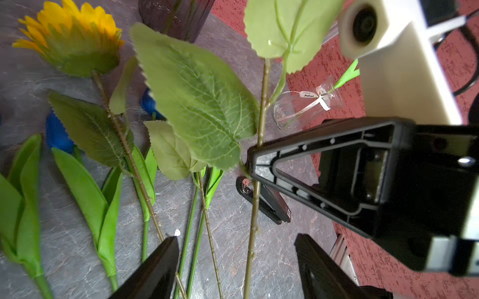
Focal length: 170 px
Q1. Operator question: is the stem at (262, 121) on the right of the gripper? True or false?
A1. true

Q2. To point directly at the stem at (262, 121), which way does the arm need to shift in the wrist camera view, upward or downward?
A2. Up, in its own frame.

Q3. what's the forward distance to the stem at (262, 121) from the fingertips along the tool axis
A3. 42 mm ahead.

